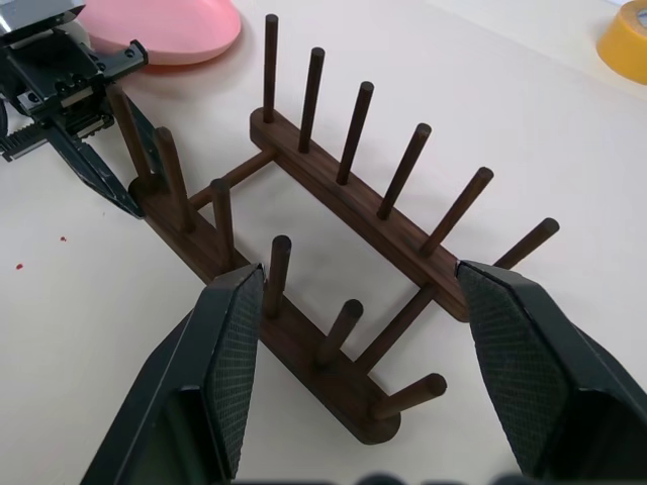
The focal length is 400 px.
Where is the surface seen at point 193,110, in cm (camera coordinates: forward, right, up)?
(32.2, -10.1, 10.8)

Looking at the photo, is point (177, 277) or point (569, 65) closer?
point (177, 277)

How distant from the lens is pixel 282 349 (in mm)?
217

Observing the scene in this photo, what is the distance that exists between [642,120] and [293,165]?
339 mm

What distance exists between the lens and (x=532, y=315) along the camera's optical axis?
0.240ft

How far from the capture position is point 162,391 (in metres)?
0.06

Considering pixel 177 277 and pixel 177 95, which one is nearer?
pixel 177 277

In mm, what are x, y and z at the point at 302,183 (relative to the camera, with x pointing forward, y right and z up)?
(292, -11, 44)

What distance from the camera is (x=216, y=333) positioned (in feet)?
0.23

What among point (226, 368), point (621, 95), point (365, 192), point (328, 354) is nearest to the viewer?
point (226, 368)

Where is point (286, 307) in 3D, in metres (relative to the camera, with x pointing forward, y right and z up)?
(0.228, -0.018, -0.036)

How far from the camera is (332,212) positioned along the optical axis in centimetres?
28.8

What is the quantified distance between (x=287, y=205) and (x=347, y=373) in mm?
128

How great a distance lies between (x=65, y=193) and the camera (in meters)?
0.27

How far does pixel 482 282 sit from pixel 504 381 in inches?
0.89

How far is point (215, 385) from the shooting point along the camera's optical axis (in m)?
0.07

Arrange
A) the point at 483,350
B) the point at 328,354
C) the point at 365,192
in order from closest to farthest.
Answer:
the point at 483,350
the point at 328,354
the point at 365,192

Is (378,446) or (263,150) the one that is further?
(263,150)

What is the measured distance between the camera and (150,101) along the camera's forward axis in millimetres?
322

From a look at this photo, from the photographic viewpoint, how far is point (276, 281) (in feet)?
0.66

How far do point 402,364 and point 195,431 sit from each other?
184mm

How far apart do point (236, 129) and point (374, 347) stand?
0.653 ft
